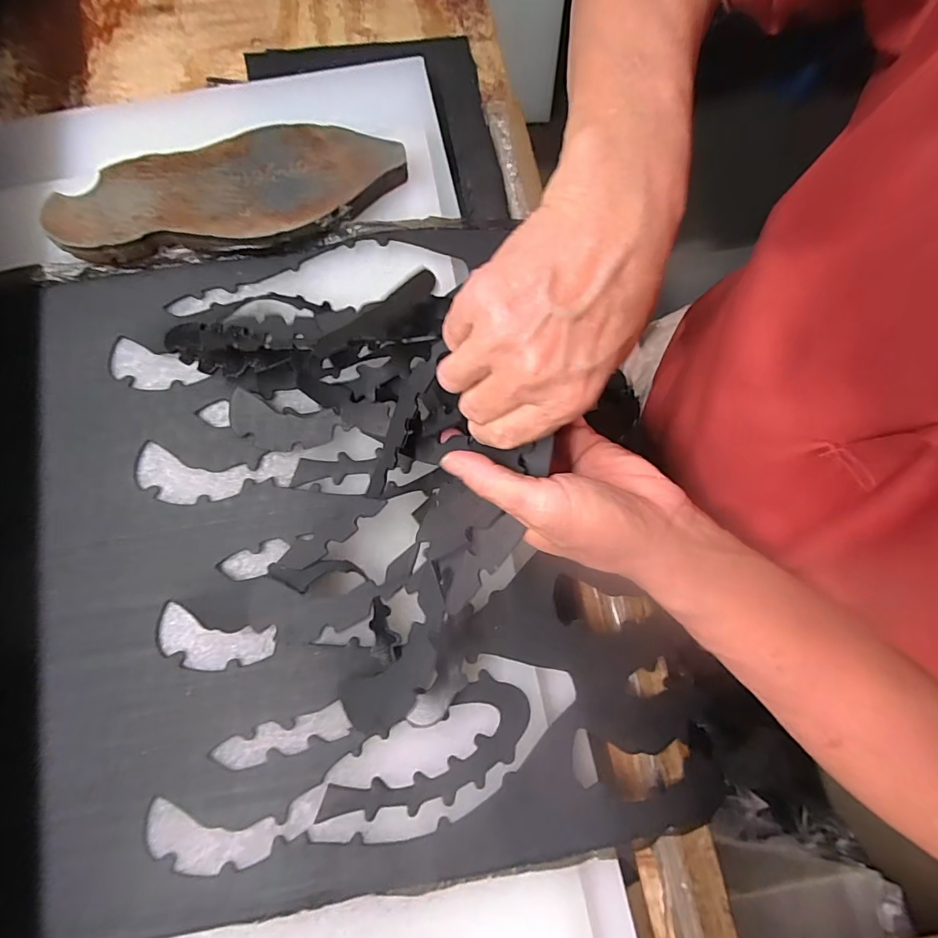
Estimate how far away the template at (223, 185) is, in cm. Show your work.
Edge pixels: (48, 238), (405, 151)
Real size: about 32.0 cm
Size in pixels = sqrt((405 - 48)^2 + (238 - 151)^2) = 367 px
Focal length: about 480 px
Depth = focal length * real size / size in pixels = 480 * 32.0 / 367 = 41.9 cm
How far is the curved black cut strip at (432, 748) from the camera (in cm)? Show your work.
Edge pixels: (316, 842), (541, 682)
Real size: about 18.8 cm
Size in pixels = sqrt((541 - 316)^2 + (842 - 682)^2) = 276 px
Depth = focal length * real size / size in pixels = 480 * 18.8 / 276 = 32.7 cm
